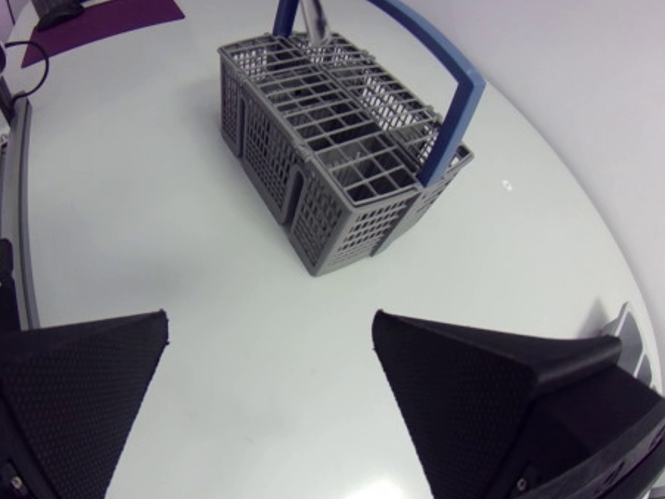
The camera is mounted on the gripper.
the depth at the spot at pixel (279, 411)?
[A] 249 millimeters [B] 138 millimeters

[A]

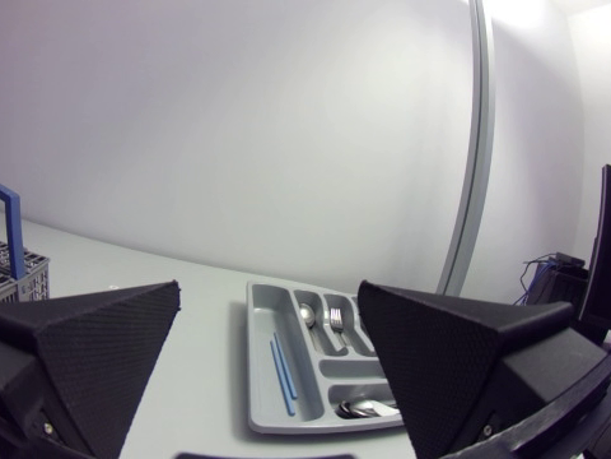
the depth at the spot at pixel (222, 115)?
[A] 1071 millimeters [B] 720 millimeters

[B]

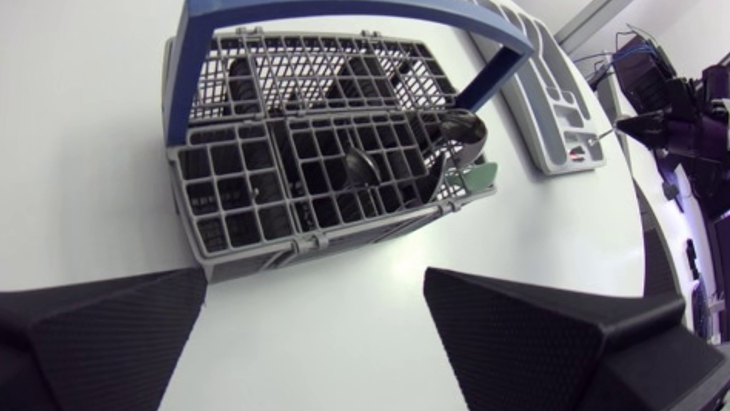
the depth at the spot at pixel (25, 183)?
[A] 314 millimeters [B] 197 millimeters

[B]

